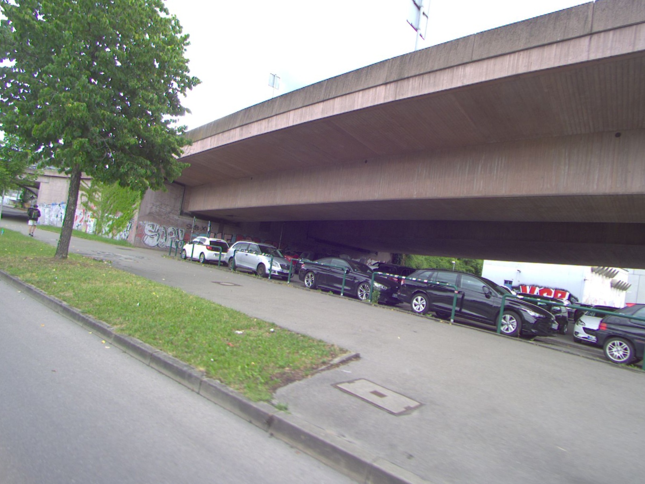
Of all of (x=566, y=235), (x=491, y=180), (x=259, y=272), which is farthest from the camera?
(x=566, y=235)

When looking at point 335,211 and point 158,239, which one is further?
point 158,239

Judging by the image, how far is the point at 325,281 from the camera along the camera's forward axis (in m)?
15.1

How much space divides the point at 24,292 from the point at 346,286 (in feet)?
29.7

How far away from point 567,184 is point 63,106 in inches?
572

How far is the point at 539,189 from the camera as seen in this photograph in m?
13.6

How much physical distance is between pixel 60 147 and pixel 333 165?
12.4m

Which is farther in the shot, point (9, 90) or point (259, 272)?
point (259, 272)

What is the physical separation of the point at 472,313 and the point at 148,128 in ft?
32.4

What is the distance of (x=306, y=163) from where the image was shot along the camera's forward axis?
21601mm

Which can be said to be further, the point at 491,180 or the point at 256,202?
the point at 256,202

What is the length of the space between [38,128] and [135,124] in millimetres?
2020

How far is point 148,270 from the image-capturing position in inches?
568

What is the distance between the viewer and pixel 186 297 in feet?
27.6

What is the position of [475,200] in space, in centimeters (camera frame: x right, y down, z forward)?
(603, -158, 1541)

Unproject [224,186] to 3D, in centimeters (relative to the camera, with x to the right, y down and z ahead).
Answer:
(-700, -380, 2923)

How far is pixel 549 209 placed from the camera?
14.8 m

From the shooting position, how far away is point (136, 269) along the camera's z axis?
14209mm

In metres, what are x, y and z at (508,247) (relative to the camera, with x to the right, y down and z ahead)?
(12.96, 0.36, 27.00)

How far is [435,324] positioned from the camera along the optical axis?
9820mm

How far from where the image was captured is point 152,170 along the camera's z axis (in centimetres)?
1132

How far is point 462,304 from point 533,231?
15.7m

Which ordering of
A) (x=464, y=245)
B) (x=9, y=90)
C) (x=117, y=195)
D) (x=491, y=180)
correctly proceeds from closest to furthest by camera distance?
(x=9, y=90)
(x=491, y=180)
(x=464, y=245)
(x=117, y=195)
